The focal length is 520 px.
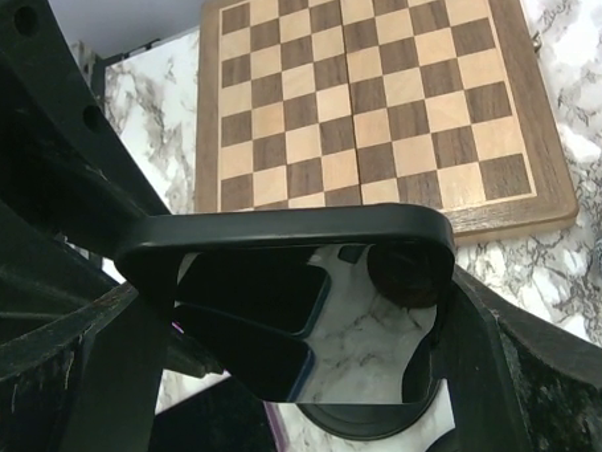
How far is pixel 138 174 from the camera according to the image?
169mm

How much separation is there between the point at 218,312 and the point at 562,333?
7.7 cm

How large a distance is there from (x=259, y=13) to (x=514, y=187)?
0.288 metres

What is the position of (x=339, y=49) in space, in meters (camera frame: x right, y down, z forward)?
(0.033, -0.151, 0.439)

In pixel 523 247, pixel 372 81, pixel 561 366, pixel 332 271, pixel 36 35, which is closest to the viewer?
pixel 561 366

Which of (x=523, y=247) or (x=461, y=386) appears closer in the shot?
(x=461, y=386)

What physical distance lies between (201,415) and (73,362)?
13.02 inches

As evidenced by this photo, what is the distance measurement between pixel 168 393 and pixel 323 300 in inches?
13.42

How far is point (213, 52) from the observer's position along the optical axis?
49.2 centimetres

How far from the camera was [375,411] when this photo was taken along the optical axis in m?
0.352

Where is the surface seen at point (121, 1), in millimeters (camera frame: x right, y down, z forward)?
(-192, -239, 551)

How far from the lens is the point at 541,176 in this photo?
345 millimetres

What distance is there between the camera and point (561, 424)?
0.066 metres

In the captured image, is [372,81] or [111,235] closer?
[111,235]

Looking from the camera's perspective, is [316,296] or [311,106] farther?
[311,106]

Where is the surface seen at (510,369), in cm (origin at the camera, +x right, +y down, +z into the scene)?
(3.4, 2.3, 8.4)

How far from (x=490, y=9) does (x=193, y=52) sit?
296 millimetres

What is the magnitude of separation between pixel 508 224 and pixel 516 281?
0.137 ft

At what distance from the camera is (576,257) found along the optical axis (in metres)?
0.345

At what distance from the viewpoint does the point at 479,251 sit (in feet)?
1.213

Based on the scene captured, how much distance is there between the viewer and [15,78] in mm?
138

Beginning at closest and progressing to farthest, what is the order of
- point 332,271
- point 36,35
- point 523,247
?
1. point 332,271
2. point 36,35
3. point 523,247

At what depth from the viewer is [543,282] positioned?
13.68 inches
